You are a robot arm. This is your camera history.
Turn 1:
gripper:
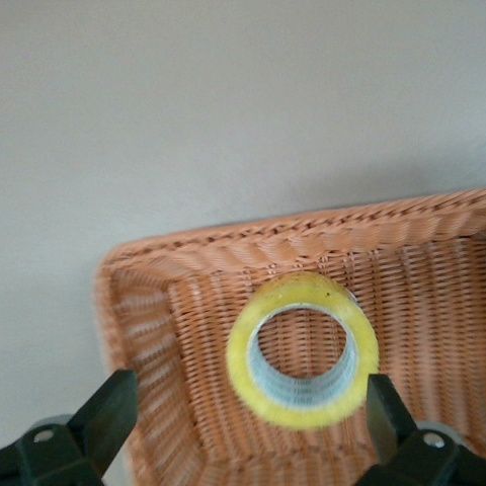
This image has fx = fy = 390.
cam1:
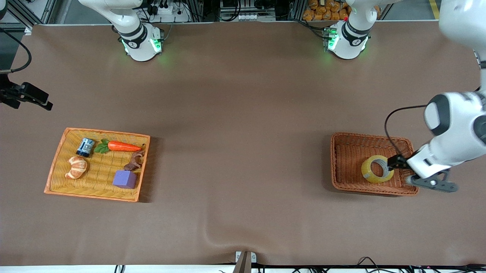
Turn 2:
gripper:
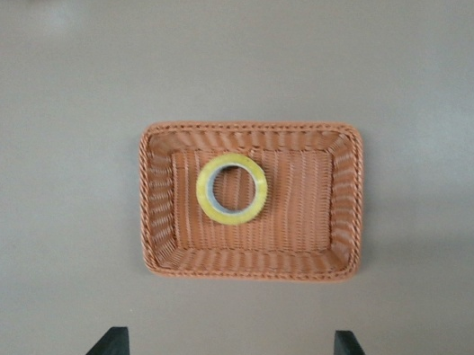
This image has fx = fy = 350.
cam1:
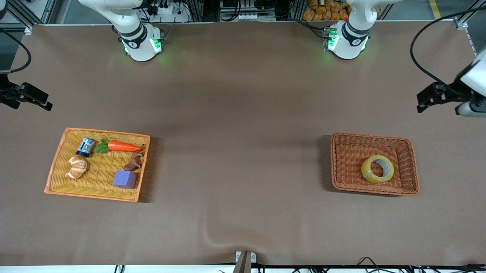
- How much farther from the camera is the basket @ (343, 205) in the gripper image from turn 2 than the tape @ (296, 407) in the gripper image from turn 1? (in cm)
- 26.2 cm
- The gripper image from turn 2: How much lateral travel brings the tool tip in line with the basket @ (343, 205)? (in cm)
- Right by 15.1 cm
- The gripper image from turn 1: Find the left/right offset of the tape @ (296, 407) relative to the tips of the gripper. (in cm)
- Right by 2.4 cm
